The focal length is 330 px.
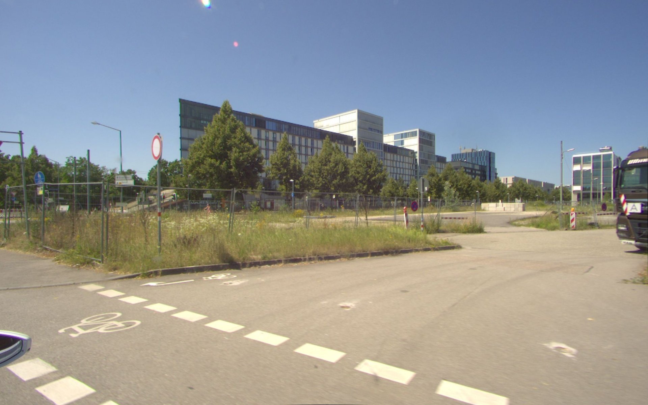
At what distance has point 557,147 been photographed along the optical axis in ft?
138

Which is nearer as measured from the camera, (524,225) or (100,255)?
(100,255)

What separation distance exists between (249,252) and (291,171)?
41.9m

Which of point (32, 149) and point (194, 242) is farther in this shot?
point (32, 149)

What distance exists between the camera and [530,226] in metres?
25.1

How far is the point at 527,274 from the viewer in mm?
7897

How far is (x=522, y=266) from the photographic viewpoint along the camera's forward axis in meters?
9.02

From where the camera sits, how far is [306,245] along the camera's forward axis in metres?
10.1

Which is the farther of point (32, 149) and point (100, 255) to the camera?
point (32, 149)

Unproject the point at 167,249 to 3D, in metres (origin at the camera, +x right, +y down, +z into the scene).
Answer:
(-3.91, 0.97, 8.25)

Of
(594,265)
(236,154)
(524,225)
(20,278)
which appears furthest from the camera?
(236,154)

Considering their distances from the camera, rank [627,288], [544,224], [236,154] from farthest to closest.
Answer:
[236,154] → [544,224] → [627,288]

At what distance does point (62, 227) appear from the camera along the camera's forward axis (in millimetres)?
9628

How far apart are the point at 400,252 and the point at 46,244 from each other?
11.0 metres

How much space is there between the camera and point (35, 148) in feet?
210

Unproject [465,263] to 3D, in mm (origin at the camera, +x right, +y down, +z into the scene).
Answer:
(4086, 1528, 9581)

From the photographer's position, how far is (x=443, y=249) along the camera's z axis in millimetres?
12893

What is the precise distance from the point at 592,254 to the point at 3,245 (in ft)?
64.0

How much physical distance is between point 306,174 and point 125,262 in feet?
169

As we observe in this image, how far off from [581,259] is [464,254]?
129 inches

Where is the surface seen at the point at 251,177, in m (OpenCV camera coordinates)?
(-9.48, -3.92, 43.39)

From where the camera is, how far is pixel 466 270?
8.48 metres

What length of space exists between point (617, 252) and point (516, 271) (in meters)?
6.13
